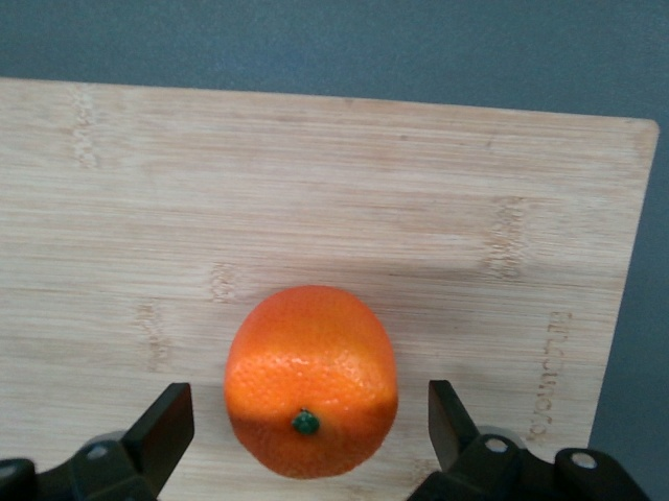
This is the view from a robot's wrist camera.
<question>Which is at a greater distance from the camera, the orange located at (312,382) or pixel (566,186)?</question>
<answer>pixel (566,186)</answer>
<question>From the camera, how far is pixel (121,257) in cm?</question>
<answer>18.2</answer>
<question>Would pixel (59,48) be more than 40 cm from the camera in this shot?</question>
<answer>No.</answer>
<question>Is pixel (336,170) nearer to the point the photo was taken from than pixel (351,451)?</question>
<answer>No.</answer>
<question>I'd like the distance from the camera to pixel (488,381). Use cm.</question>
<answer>19.0</answer>
